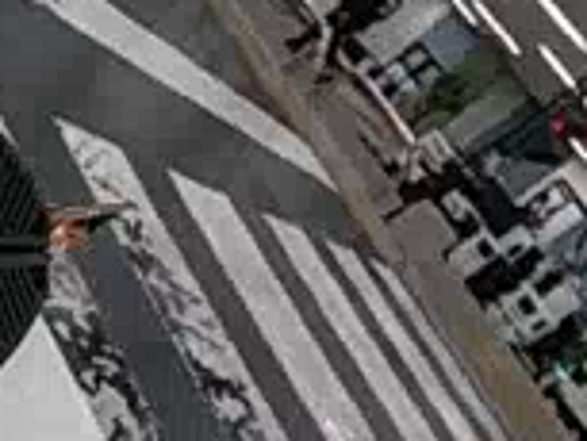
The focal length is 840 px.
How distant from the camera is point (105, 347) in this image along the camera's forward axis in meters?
2.232

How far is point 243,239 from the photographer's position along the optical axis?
390.6cm

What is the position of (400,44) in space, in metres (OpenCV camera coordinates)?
(1.951, -3.194, 15.194)

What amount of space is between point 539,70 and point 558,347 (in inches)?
174.90

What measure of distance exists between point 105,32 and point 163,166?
1.054 meters

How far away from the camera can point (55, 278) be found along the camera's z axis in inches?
88.83

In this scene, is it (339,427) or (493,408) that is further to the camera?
(493,408)

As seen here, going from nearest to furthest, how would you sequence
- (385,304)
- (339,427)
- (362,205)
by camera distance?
(339,427) < (385,304) < (362,205)

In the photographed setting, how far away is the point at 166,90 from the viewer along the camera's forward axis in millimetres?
4494

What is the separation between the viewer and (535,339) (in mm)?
9297

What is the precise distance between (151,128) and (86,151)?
86.5 centimetres

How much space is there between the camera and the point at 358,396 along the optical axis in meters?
3.741

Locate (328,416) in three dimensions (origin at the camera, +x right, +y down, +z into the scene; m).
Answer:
(0.137, 0.778, 3.282)

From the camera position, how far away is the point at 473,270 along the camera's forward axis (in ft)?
30.078

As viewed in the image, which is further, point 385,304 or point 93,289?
point 385,304

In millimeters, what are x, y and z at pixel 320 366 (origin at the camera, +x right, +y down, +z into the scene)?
(117, 634, 3593)

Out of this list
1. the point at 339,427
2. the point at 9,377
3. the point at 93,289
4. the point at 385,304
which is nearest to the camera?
the point at 9,377

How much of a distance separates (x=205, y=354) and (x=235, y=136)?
2.550 metres

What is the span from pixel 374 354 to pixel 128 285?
2201 mm

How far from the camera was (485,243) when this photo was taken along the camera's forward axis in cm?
923.3

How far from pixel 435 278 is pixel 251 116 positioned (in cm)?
266.4

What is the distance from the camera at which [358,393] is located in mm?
3797
